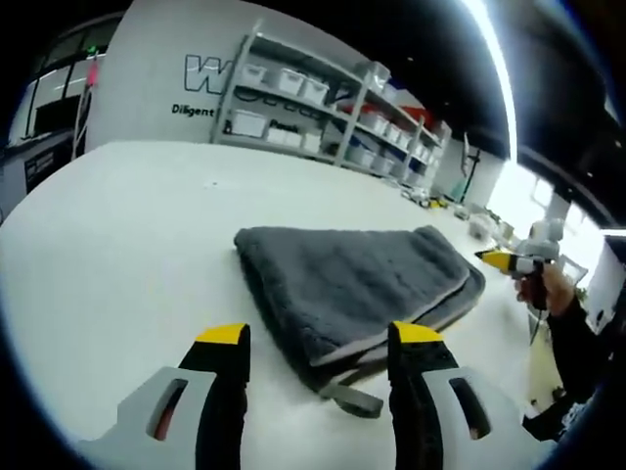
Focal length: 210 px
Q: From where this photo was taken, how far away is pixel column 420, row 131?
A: roughly 303.7 cm
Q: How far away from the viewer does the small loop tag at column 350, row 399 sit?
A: roughly 8.4 cm
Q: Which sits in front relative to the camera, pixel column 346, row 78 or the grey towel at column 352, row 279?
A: the grey towel at column 352, row 279
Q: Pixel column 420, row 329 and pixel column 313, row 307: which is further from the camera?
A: pixel column 313, row 307
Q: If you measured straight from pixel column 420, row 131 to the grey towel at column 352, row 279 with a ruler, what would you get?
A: roughly 387.7 cm
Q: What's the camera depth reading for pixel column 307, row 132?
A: roughly 250.7 cm
